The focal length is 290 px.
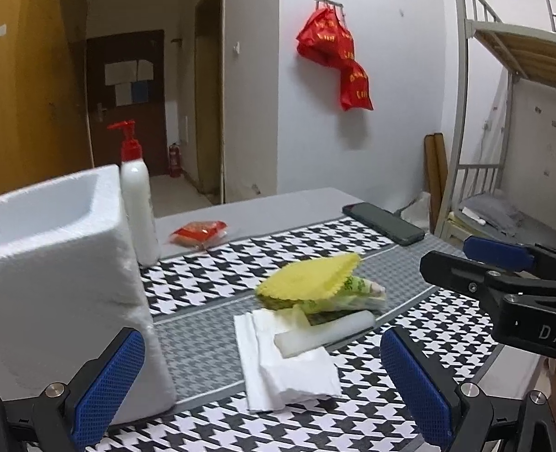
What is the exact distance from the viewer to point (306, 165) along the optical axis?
1544 mm

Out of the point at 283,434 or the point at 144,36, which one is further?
the point at 144,36

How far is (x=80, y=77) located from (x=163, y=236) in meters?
3.263

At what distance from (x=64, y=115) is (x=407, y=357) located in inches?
102.41

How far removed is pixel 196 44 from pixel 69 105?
131.3 centimetres

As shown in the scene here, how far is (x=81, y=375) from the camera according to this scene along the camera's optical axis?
0.064m

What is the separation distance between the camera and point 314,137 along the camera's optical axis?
1.500 metres

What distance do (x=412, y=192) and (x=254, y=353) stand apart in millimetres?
2223

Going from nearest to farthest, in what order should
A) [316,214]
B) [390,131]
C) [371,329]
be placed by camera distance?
[371,329]
[316,214]
[390,131]

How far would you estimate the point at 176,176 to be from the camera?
11.606ft

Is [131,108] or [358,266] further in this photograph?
[131,108]

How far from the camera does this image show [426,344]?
0.251m

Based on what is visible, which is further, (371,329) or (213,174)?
(213,174)

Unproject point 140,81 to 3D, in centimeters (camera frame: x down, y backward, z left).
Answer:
(-189.7, -300.1, 172.0)

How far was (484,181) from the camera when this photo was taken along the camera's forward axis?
4.961ft

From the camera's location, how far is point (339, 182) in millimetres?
1706

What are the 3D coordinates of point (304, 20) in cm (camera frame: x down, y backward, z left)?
(-107.0, -119.4, -15.5)

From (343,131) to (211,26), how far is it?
1795 mm

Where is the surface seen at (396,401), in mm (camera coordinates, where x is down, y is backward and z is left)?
(146, -194, -104)

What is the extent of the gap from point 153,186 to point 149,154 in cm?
61.0

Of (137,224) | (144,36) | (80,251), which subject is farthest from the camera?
(144,36)

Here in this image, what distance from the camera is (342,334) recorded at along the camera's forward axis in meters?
0.261

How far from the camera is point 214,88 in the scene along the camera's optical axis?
8.158ft
